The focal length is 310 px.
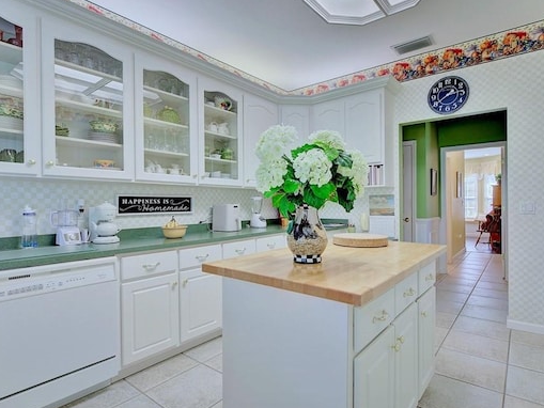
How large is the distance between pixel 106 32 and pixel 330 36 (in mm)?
1958

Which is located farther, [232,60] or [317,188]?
[232,60]

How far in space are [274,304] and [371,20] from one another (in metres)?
2.66

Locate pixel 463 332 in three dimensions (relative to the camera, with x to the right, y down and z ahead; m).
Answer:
(1.75, 1.18, 2.77)

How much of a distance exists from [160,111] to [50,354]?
6.48 feet

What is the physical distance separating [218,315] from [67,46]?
2359 mm

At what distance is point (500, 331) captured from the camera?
2783mm

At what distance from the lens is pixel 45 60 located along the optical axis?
2.09 metres

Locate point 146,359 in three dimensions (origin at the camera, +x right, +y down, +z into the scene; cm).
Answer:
(-91, 113, 230)

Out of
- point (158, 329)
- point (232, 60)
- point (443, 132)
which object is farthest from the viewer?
point (443, 132)

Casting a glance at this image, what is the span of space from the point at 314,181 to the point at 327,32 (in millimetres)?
2327

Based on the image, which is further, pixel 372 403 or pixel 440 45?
pixel 440 45

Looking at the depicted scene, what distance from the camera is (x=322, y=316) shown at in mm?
1086

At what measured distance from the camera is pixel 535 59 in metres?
2.76

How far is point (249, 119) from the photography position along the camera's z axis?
3.55 meters

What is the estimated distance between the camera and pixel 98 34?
234 cm

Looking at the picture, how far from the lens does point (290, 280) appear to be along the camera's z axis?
3.69ft

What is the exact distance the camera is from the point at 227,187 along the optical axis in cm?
332

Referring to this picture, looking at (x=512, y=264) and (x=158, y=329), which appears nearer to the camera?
(x=158, y=329)

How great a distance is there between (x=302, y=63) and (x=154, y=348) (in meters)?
3.25

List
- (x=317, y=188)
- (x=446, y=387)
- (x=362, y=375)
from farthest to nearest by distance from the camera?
1. (x=446, y=387)
2. (x=317, y=188)
3. (x=362, y=375)

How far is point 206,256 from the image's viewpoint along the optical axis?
2.64 meters

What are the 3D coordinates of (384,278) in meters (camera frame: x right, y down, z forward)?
(0.42, 0.28, 1.14)
